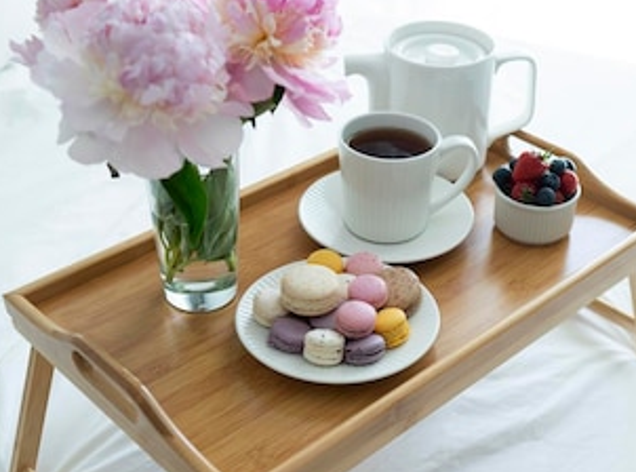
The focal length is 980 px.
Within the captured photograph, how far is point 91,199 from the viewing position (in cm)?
148

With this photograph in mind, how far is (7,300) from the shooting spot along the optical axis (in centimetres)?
99

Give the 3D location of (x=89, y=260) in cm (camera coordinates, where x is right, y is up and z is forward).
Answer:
(-25, -3, 105)

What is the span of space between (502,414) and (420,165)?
34 centimetres

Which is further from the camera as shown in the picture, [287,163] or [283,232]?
[287,163]

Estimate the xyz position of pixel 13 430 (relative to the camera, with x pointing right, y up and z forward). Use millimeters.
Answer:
(-358, -229, 1140)

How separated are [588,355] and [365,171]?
43 cm

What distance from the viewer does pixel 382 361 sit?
0.91 m

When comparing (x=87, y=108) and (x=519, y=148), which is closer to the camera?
(x=87, y=108)

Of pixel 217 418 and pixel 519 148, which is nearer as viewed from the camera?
pixel 217 418

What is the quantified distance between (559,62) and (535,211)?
0.83 meters

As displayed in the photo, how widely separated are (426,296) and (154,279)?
29 cm

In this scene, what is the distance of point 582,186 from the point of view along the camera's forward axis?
1203 millimetres

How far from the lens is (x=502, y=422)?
3.78 ft

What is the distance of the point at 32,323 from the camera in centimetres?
96

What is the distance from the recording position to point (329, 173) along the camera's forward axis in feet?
4.06

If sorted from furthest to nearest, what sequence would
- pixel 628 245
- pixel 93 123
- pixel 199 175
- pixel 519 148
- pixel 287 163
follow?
pixel 287 163, pixel 519 148, pixel 628 245, pixel 199 175, pixel 93 123

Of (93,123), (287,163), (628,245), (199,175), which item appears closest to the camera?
(93,123)

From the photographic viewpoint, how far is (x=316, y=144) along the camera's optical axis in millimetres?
1609

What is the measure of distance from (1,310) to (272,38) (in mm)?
645

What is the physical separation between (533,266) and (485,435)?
208mm

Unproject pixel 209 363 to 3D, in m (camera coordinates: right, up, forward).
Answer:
(-0.10, -0.12, 0.94)

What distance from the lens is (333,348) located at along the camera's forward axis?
90 centimetres
